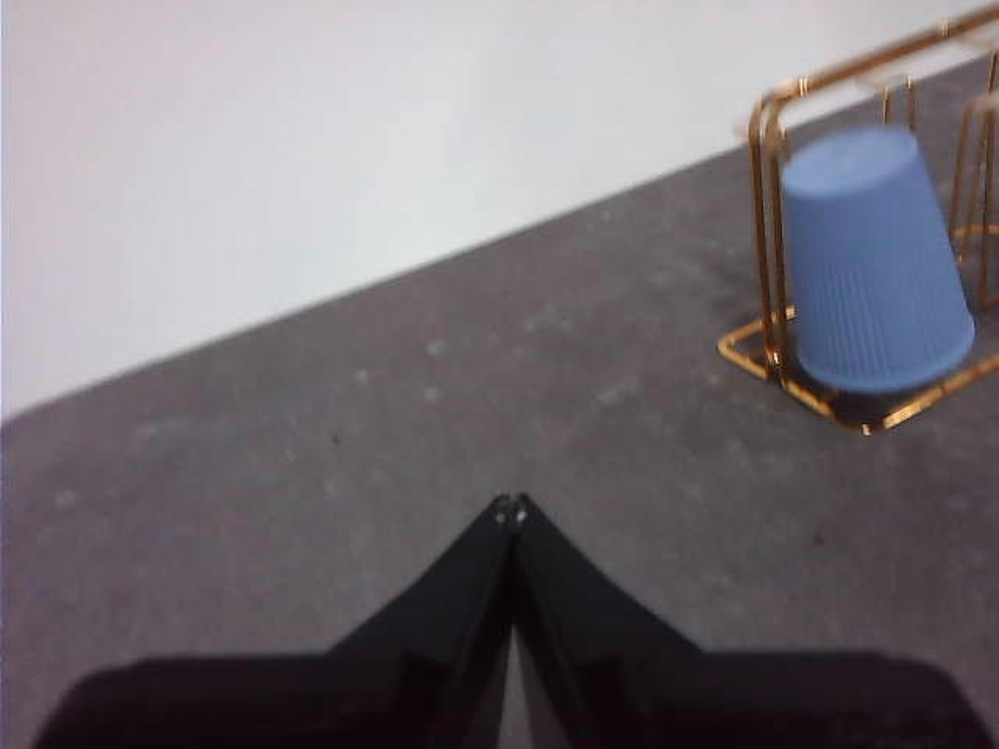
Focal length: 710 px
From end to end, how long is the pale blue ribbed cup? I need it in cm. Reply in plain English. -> It's about 12.5 centimetres long.
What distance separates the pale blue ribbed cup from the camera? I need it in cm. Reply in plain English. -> Maybe 32.7 centimetres.
